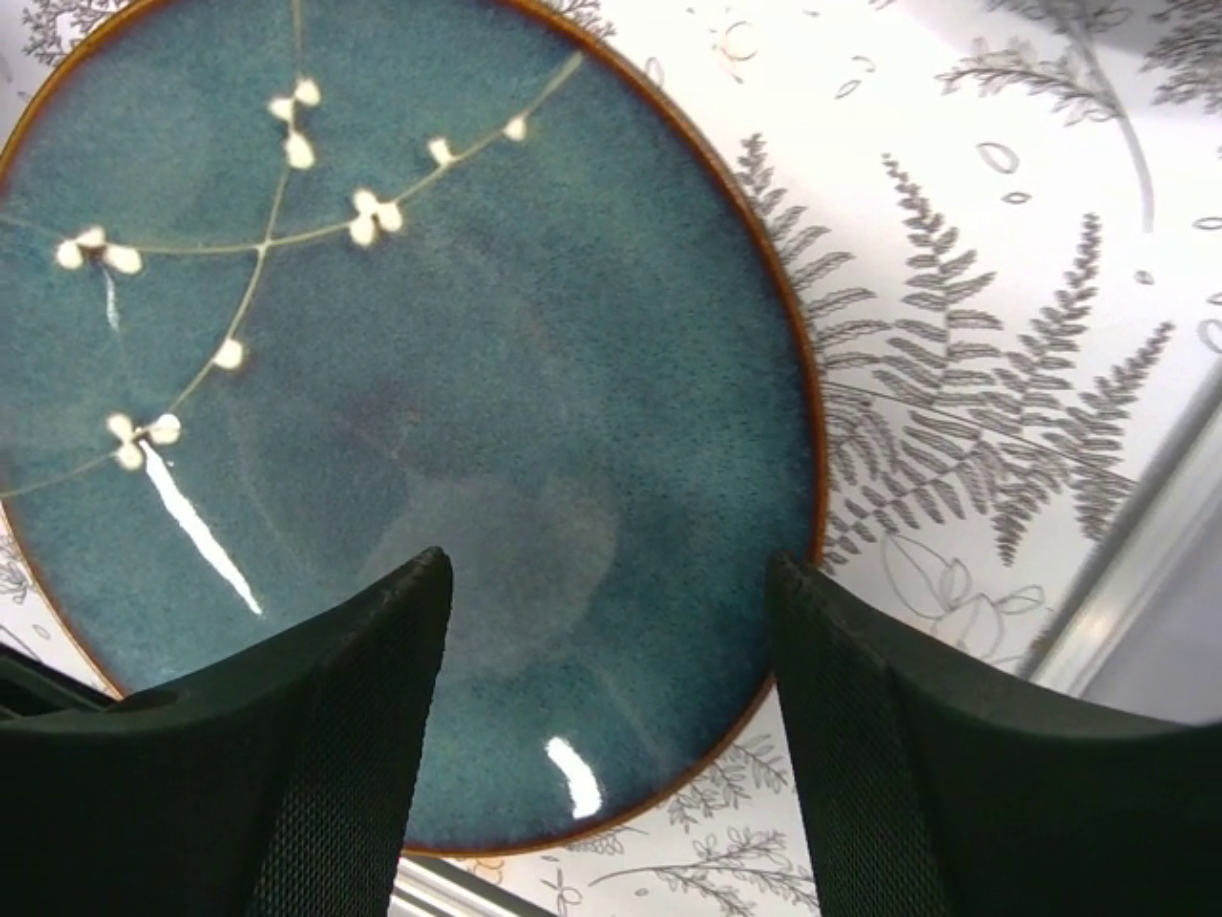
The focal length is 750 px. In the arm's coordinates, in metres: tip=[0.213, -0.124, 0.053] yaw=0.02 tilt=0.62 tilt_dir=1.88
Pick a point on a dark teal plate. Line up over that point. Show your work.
Dark teal plate: at (520, 354)
Going straight down, the gripper lands at: (633, 512)
Offset right in the image ≈ -0.028 m
Offset up in the image ≈ 0.037 m
Image right, in the arm's axes = (cos(yaw), sin(yaw)) = (cos(0.02), sin(0.02)) = (1.000, 0.020)
Image up, in the arm's axes = (-sin(yaw), cos(yaw)) = (-0.020, 1.000)
Move = offset right × image right + offset up × image up = -0.028 × (1.000, 0.020) + 0.037 × (-0.020, 1.000) = (-0.029, 0.036) m
Target = tip + move = (0.213, -0.124) + (-0.029, 0.036) = (0.184, -0.088) m
Length of the move = √((-0.029)² + 0.036²) = 0.046 m
Lined up before moving (within 0.02 m)? 0.046 ≥ 0.02, so no
